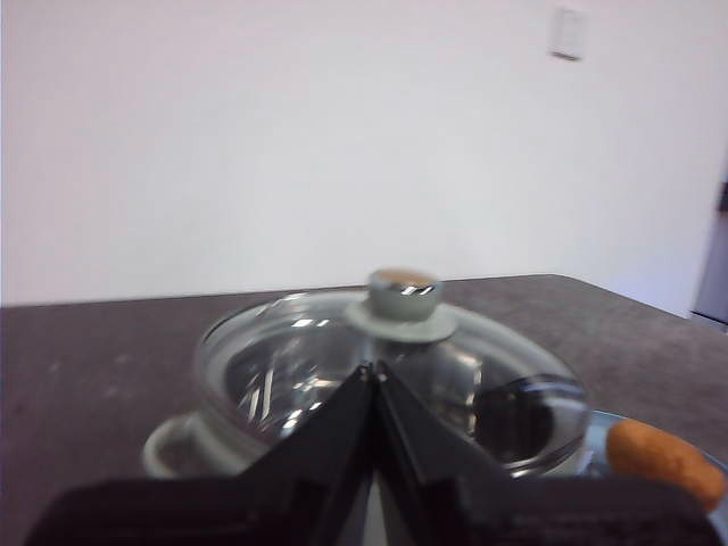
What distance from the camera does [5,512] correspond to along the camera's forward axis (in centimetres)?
35.5

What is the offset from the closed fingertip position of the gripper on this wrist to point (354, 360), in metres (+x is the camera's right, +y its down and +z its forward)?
(-0.014, 0.041, 0.275)

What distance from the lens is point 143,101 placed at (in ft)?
2.297

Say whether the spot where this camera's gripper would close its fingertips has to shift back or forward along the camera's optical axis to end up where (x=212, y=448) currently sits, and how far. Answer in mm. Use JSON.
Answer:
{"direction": "forward", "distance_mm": 129}

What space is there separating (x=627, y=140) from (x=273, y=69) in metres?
0.863

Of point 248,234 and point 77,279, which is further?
point 248,234

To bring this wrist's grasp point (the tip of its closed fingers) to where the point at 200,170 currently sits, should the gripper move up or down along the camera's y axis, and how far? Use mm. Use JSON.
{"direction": "up", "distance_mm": 179}

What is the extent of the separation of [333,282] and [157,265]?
0.986 feet

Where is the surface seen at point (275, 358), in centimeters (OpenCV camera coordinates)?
(-7.0, 6.2, 37.3)

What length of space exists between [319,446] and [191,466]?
20.9 cm

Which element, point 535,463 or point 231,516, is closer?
point 231,516

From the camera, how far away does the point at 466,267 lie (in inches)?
43.02

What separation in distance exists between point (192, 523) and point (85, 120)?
29.46 inches

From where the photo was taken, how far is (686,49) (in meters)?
1.219

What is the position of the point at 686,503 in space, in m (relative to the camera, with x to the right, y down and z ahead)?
(0.033, 0.024, 0.054)

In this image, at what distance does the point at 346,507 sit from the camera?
0.301ft

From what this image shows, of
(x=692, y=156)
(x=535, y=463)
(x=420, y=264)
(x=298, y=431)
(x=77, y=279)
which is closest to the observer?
(x=298, y=431)

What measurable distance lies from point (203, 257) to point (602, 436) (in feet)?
1.958

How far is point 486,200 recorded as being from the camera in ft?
3.474

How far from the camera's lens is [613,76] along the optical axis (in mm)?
1128

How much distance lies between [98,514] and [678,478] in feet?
1.527

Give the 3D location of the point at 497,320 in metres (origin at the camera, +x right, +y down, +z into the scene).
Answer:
(0.205, 0.077, 0.848)

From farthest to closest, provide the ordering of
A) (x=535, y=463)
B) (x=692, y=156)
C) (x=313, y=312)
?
1. (x=692, y=156)
2. (x=313, y=312)
3. (x=535, y=463)

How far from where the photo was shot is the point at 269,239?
2.777 feet

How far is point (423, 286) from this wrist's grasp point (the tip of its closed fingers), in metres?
0.177

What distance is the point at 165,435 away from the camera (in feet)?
0.878

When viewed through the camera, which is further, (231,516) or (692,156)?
(692,156)
